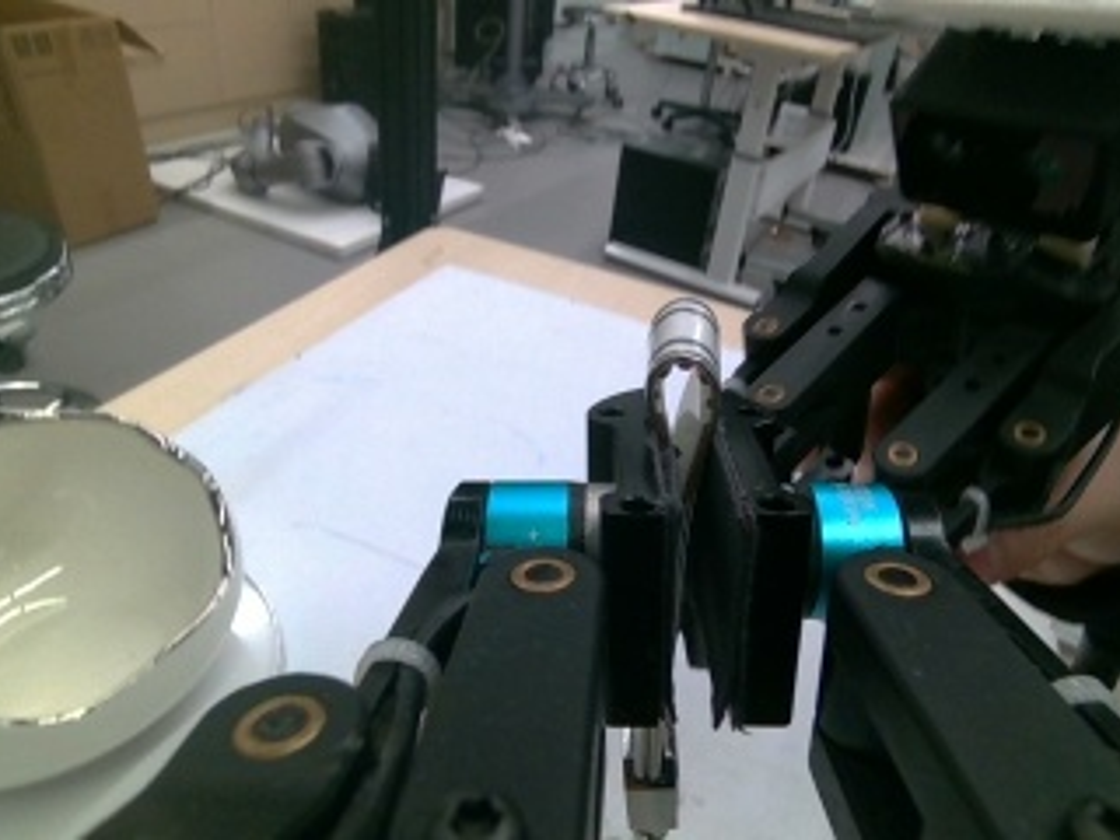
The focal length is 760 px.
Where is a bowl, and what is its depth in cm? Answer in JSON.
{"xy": [50, 575], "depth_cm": 30.5}
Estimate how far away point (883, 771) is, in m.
0.07
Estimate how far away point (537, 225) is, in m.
2.48
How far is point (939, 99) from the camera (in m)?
0.15
